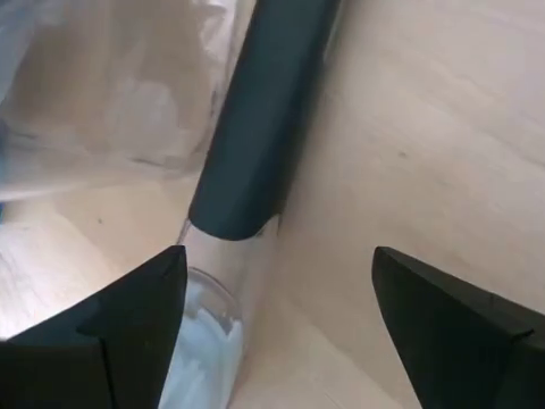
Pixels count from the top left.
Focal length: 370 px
Operator: The spot at pixel column 271, row 148 is how far from the camera? Use inches. A rough figure will do.
Robot: It's about 5 inches away.
Operator: From the camera's point of view, is the spot at pixel column 503, row 56 or the spot at pixel column 189, row 111 farther away?
Robot: The spot at pixel column 189, row 111.
Operator: Distance from camera: which is greater, the spot at pixel column 36, row 94 or the spot at pixel column 329, row 143?
Robot: Looks like the spot at pixel column 36, row 94.
Operator: Is it the spot at pixel column 282, row 366 or the spot at pixel column 279, row 138 that's closer to the camera?
Robot: The spot at pixel column 279, row 138 is closer to the camera.
Operator: I need the actual distance from the spot at pixel column 279, row 138 to the spot at pixel column 503, row 56, not the on-screen one. Use inches. A rough figure will do.
Robot: ~3 inches
